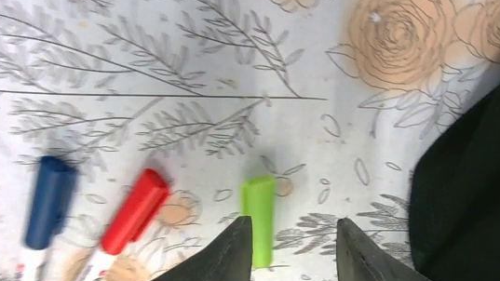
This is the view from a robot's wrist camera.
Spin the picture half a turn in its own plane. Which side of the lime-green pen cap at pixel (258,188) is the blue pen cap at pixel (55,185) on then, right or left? Right.
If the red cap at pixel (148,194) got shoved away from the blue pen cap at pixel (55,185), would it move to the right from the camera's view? Yes.
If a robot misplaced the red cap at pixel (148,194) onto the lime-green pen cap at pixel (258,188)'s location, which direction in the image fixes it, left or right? Left.
